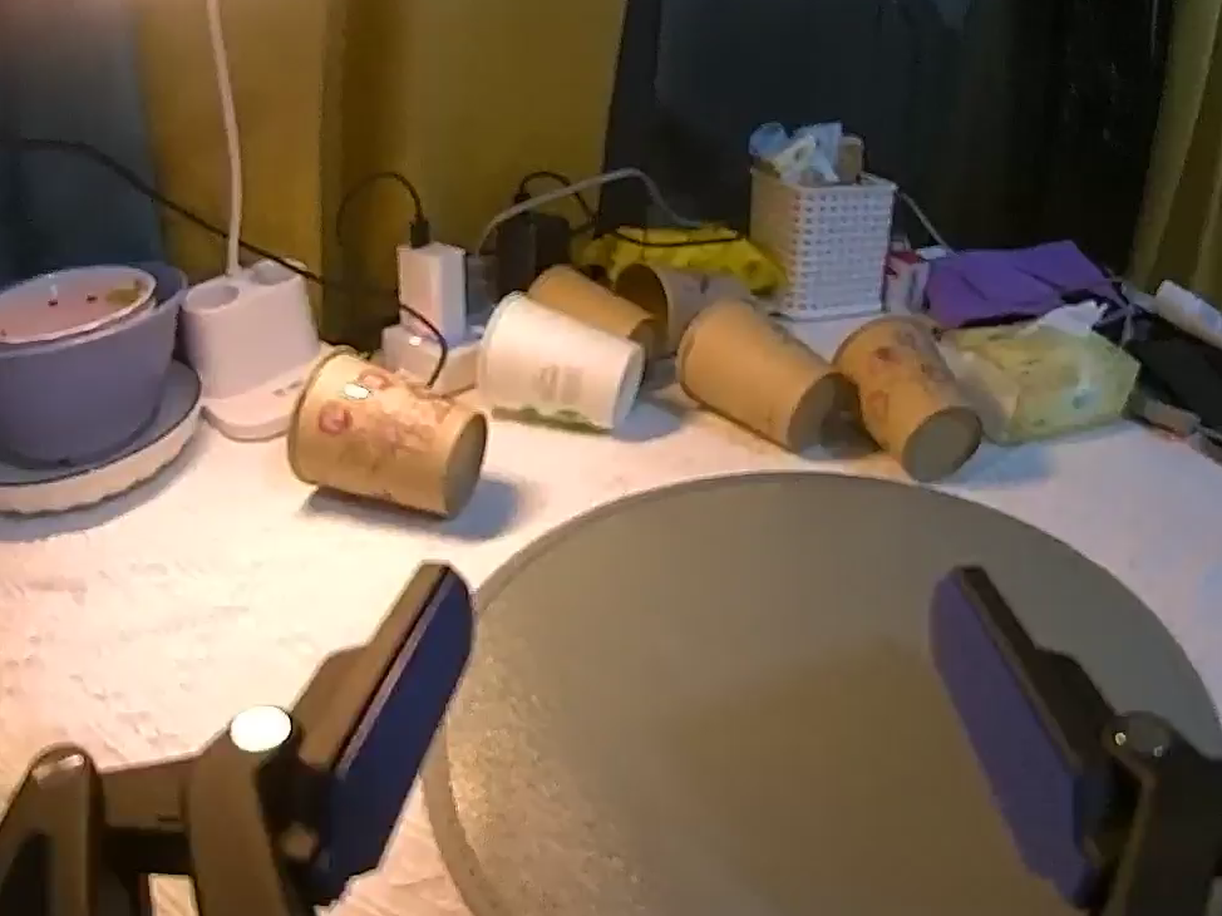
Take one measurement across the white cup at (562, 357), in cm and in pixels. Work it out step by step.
Real span: about 6.0 cm
Opposite edges: (537, 416), (578, 320)
Span in pixels = sqrt((578 - 537)^2 + (416 - 320)^2) = 104 px
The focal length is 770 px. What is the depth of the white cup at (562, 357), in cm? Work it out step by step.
Depth = focal length * real span / span in pixels = 770 * 6.0 / 104 = 44.4 cm
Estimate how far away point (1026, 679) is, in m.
0.086
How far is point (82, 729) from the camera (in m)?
0.191
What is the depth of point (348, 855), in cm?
6.6
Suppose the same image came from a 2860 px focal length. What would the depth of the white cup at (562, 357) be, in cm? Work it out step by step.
Depth = focal length * real span / span in pixels = 2860 * 6.0 / 104 = 165.0 cm
